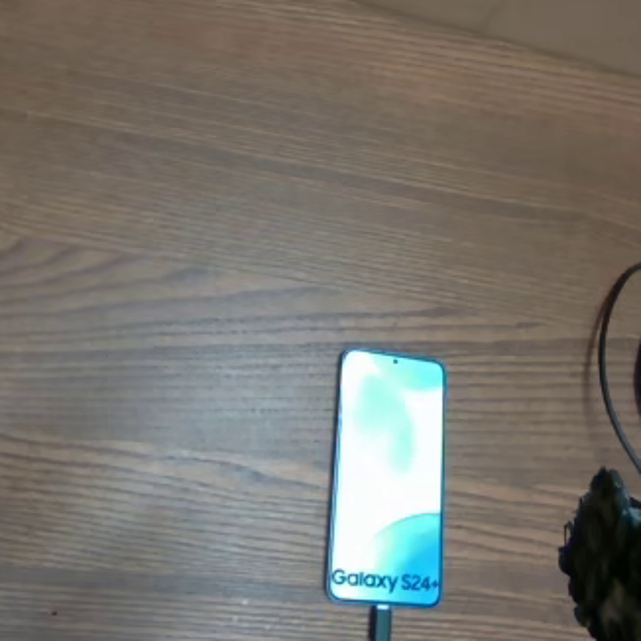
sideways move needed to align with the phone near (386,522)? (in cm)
Right by 7 centimetres.
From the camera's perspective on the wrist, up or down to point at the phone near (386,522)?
Down.
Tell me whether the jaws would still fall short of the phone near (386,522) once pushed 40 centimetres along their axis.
No.
